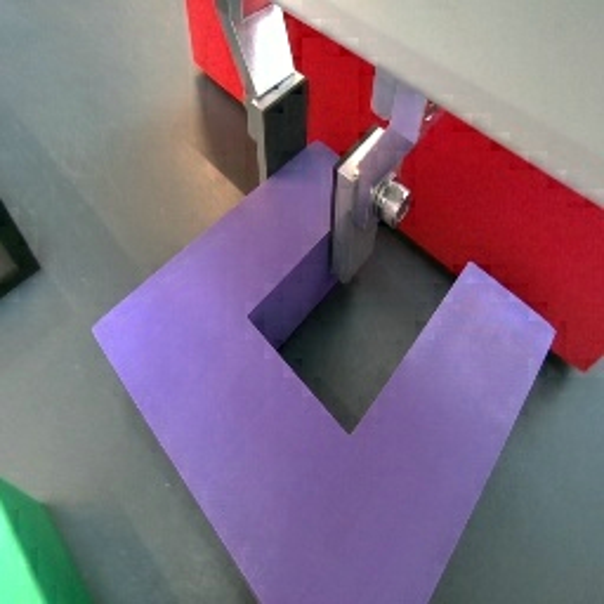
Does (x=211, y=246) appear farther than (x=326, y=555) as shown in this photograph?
Yes

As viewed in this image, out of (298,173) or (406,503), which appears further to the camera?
(298,173)

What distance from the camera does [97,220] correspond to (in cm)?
16.6

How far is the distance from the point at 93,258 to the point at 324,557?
0.131 metres

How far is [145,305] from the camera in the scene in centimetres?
12.1

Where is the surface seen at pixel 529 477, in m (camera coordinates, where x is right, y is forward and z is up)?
(0.081, 0.126, -0.046)

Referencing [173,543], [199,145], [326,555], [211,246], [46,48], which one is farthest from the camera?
[46,48]

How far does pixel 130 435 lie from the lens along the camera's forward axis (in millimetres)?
124

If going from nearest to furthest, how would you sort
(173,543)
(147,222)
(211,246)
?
(173,543)
(211,246)
(147,222)

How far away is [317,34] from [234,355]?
106 mm

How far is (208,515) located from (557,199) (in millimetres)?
126

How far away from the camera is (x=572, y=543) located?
11.7cm

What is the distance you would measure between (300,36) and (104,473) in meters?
0.148

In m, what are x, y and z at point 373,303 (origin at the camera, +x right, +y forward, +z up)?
(0.033, 0.154, -0.001)

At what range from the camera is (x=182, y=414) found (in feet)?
0.341

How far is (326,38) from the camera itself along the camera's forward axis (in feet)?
0.489

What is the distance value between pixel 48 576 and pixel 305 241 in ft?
0.339

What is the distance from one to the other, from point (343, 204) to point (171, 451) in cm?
7.8

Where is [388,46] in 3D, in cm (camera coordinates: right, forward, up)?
(1.8, 7.2, 3.8)

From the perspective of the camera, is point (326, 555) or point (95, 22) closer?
point (326, 555)

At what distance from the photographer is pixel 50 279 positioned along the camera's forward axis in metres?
0.150

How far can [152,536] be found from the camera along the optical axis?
0.365 ft

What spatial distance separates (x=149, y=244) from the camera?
0.161 m
